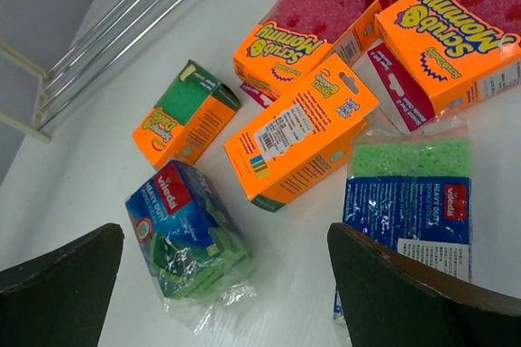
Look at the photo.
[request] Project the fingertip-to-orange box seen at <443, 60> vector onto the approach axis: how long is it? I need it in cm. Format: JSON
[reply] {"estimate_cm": 15.4}
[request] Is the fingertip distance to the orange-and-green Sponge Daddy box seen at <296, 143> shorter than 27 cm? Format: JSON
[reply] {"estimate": true}
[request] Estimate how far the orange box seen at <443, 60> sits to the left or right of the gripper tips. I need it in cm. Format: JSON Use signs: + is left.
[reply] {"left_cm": -16.0}
